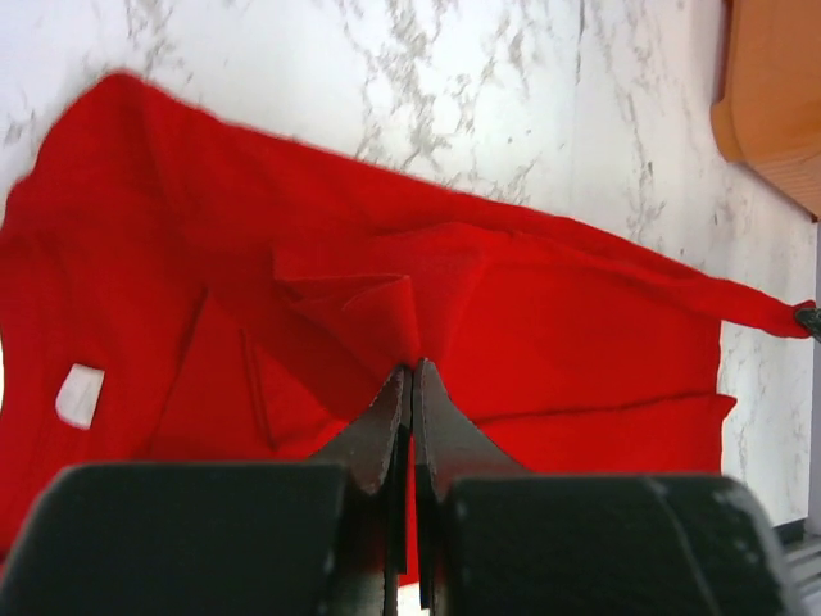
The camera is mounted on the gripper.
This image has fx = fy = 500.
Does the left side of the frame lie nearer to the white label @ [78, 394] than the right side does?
Yes.
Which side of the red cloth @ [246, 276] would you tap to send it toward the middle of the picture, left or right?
Left.
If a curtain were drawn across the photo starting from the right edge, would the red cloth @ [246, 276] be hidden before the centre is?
No.
